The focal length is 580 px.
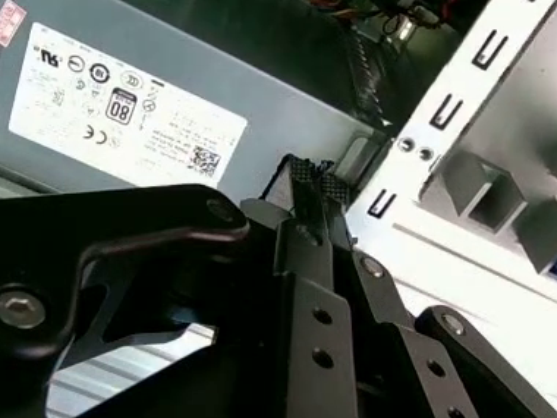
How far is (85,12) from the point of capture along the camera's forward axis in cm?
18.8

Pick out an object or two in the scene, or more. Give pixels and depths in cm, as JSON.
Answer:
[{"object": "perforated wall", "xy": [465, 78], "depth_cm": 17.7}]

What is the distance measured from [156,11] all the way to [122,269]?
0.413 ft

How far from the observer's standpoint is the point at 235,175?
21.4 cm

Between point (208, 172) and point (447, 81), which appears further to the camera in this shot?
point (208, 172)

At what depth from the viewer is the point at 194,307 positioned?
0.11m

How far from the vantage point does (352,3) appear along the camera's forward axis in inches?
12.50

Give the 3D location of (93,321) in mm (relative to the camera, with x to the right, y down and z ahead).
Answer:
(-30, 18, 92)

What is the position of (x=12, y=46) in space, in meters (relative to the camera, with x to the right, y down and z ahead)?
(-0.089, -0.054, 0.194)

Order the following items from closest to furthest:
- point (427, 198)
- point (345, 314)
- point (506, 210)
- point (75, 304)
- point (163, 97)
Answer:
point (75, 304)
point (345, 314)
point (163, 97)
point (506, 210)
point (427, 198)

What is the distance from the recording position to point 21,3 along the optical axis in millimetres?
187

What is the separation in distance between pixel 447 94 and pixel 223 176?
0.274ft

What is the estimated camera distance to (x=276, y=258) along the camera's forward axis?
116 mm

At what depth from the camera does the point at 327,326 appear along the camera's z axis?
9.1 cm

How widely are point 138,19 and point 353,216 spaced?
9.7cm

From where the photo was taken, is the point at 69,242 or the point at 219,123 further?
the point at 219,123

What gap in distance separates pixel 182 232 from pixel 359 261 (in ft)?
0.15

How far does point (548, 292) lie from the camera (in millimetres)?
430
